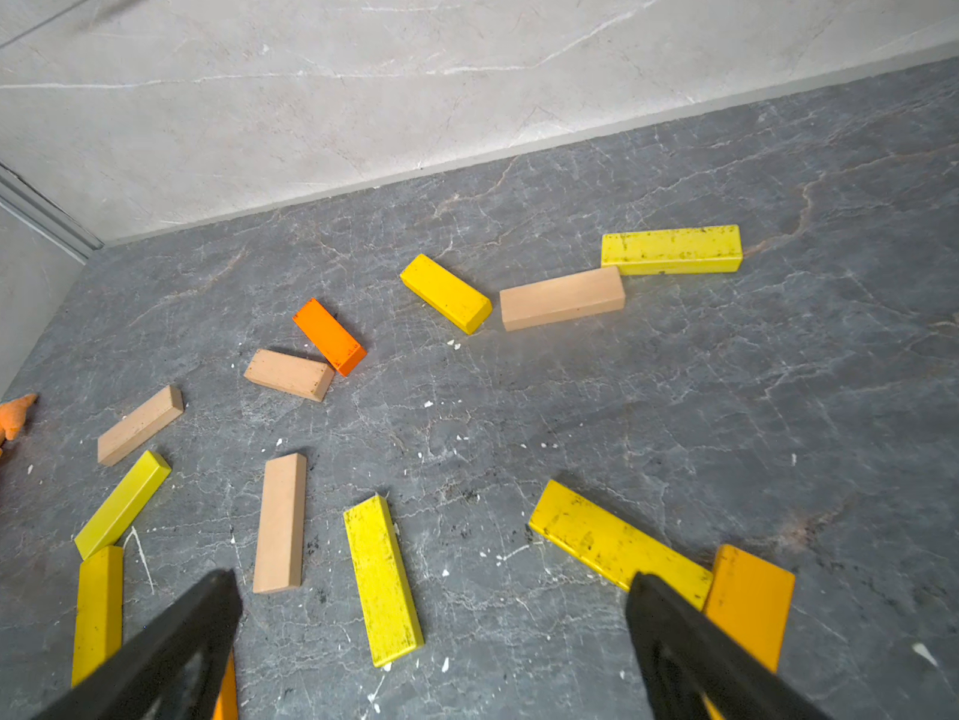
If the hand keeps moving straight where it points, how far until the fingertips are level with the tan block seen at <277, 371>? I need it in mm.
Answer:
About 264 mm.
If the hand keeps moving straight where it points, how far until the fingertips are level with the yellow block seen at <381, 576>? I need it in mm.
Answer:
About 111 mm.
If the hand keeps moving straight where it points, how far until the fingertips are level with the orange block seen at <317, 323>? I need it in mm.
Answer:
About 293 mm.
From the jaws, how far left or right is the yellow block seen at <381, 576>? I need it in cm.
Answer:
Left 3.8 cm.
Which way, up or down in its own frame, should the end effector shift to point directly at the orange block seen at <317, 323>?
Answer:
Down.
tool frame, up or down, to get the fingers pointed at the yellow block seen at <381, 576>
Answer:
Down.
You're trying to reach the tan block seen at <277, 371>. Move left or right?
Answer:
Left.
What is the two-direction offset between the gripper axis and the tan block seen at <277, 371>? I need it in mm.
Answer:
Left 150 mm; down 86 mm.
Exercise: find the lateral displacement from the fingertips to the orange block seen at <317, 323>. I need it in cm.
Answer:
Left 11.7 cm.
